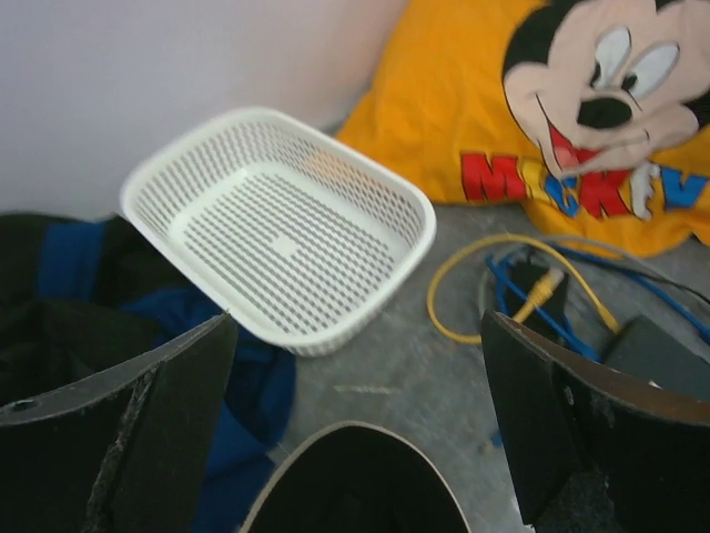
Query: Tell me how far into the scene the spot at pixel (x=162, y=488) sits, measured from the camera. I need it in centimeters. Leave out the unit.
Result: 9.5
Query: what depth is the spot at pixel (x=576, y=368) at
I need it in centimeters. Leave out the unit.
Result: 9.4
Query: Compared with the spot at pixel (x=195, y=419), is the spot at pixel (x=537, y=122) farther from the camera? Return a boolean.
Result: true
Query: how far is it the spot at pixel (x=537, y=122) to the spot at pixel (x=576, y=368)
I need it in centimeters. Leave out the unit.
Result: 49.0
Query: Please report the distance between the lens and the spot at pixel (x=570, y=512). I need it in centimeters. Leave out the unit.
Result: 8.6
Query: What's the spatial distance between the spot at pixel (x=331, y=312) and the spot at pixel (x=570, y=512) (centimeters)? Leave out the unit.
Result: 42.1
Query: Guess how far the spot at pixel (x=331, y=312) is from the lens. I need it in centimeters. Leave out the unit.
Result: 49.9
